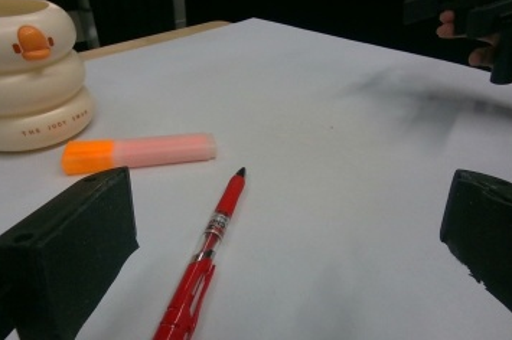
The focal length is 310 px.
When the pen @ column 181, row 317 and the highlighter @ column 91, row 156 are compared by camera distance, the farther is the highlighter.
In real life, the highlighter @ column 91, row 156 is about 112 millimeters long.
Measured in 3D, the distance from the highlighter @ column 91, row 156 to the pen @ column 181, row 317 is 146 millimeters.
